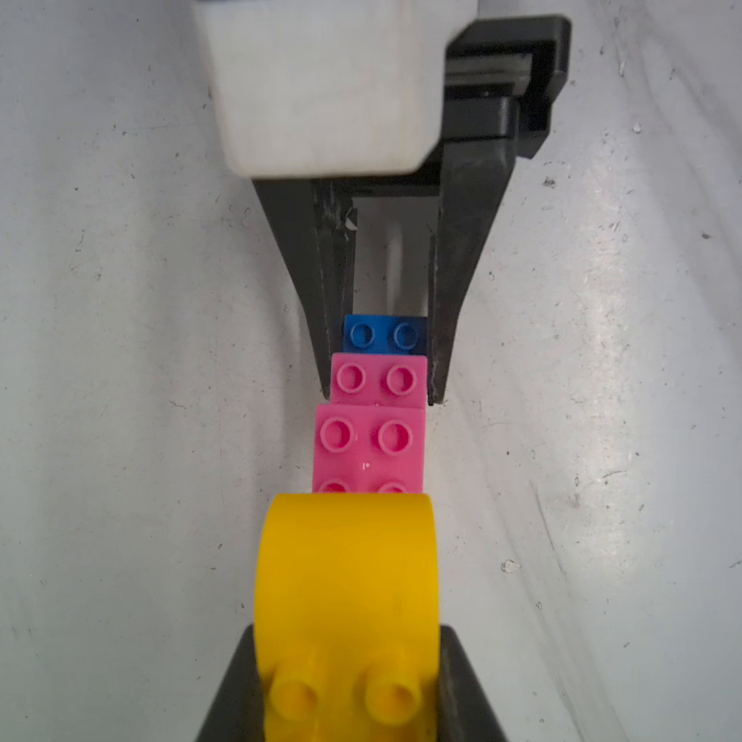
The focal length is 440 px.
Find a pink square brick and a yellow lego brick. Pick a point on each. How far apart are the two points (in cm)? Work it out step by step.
Pink square brick: pixel (367, 439), depth ≈ 12.8 cm
Yellow lego brick: pixel (346, 631), depth ≈ 7.3 cm
Difference in the image plane ≈ 2.5 cm
Depth difference = 12.8 - 7.3 = 5.5 cm
Total distance = √(difference in the image plane² + depth difference²) = √(2.5² + 5.5²) = 6.0 cm
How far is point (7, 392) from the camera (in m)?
0.214
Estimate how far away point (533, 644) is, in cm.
19.3
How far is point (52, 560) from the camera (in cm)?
21.1
